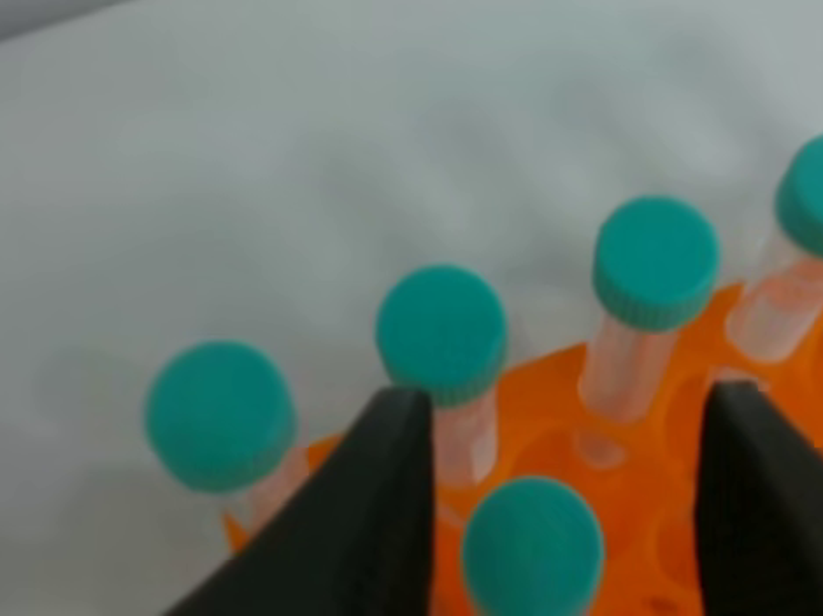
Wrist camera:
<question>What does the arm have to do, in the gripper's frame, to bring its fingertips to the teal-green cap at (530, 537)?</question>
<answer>Left: 0.5 cm, down: 1.1 cm, back: 0.1 cm</answer>
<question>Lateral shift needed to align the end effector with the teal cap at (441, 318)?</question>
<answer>Left: 1.8 cm</answer>
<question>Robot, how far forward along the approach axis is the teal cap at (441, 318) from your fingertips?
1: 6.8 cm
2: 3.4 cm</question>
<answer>2</answer>
